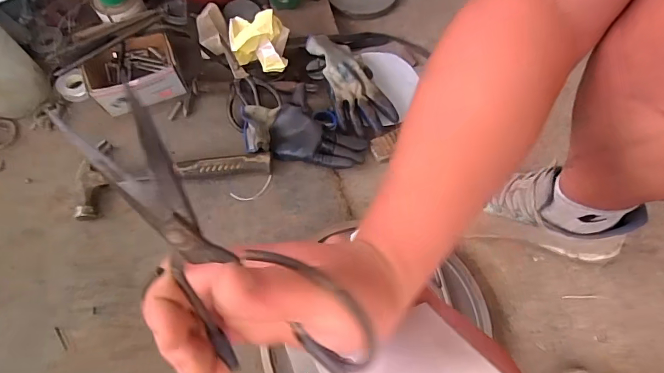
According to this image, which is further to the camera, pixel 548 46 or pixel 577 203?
pixel 577 203

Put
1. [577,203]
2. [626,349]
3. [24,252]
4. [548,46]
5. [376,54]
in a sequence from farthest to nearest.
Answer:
[376,54] > [24,252] > [626,349] > [577,203] > [548,46]

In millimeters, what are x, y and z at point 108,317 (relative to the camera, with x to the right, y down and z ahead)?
(-346, 203, 655)

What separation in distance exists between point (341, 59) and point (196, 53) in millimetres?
297

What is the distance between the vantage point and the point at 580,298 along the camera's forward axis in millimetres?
653

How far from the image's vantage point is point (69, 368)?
0.63 meters

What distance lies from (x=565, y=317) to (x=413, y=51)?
549 mm

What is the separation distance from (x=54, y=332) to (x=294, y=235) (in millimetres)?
393

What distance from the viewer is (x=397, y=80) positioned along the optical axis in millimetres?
836

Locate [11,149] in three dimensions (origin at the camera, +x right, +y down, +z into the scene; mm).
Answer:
(-593, -69, 784)

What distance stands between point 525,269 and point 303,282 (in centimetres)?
59.2

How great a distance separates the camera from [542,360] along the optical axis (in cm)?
61.3

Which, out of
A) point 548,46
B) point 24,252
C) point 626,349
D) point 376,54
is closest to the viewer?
point 548,46

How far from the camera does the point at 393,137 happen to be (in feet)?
2.45

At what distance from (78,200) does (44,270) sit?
0.12 m

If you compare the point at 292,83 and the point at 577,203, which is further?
the point at 292,83

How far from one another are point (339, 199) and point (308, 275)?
1.737ft

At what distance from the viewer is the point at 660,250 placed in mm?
680

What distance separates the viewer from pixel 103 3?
30.34 inches

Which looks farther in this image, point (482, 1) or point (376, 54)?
point (376, 54)

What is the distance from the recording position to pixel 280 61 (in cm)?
77.5

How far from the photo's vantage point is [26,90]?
2.534ft

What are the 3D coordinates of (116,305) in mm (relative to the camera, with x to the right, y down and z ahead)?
(-337, 186, 662)
